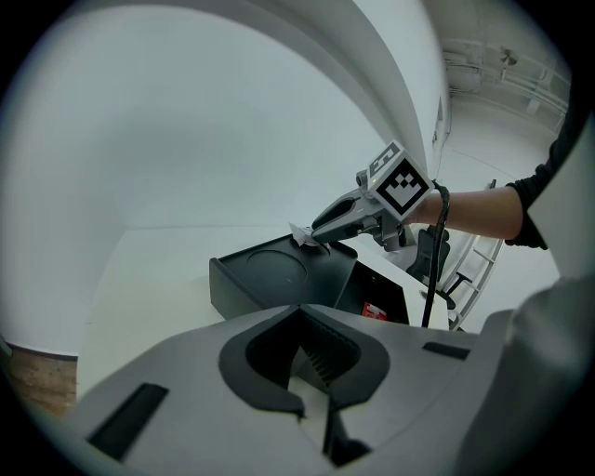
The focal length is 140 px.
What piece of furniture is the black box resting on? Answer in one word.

Table

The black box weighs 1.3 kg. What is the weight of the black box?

The black box weighs 1.3 kg.

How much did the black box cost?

The photo doesn't show what the black box cost, so I can't tell.

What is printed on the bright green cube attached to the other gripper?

The cube is white, not green, and it has black square marker patterns printed on it.

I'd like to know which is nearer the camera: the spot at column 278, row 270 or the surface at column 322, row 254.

The spot at column 278, row 270.

